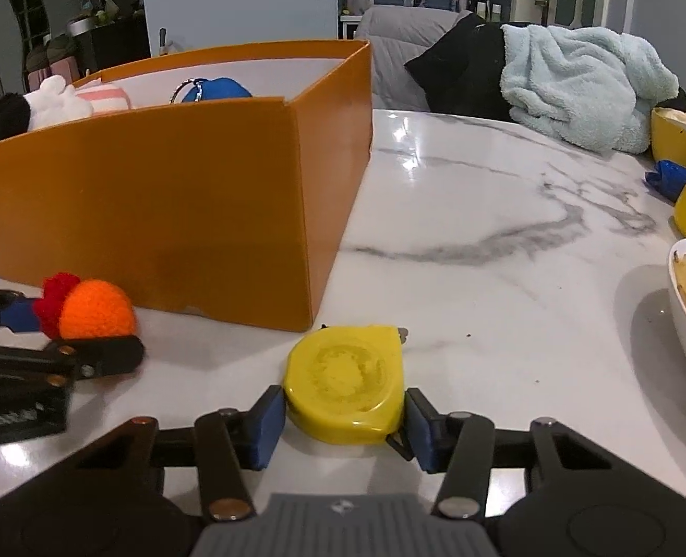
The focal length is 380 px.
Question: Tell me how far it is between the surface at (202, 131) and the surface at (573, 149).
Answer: 46.7 cm.

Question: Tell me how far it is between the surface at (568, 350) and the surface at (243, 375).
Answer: 17.1 cm.

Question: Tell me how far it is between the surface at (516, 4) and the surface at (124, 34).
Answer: 276.9 cm.

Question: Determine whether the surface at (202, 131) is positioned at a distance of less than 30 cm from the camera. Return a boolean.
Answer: True

